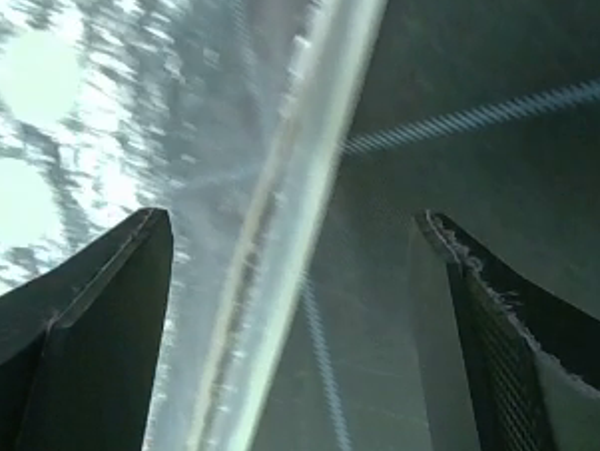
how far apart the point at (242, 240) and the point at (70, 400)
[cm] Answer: 13.9
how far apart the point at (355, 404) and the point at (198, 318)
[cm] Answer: 5.7
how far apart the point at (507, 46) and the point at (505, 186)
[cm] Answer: 3.2
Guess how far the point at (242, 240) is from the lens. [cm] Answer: 22.7
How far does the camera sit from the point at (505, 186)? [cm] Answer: 17.9
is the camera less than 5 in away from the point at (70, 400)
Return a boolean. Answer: true
